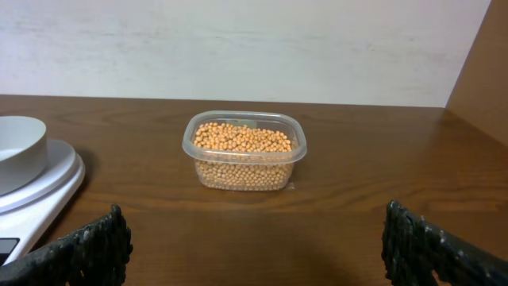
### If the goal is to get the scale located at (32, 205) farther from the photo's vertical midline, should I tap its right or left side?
right

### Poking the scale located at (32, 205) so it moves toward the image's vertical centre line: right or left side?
left

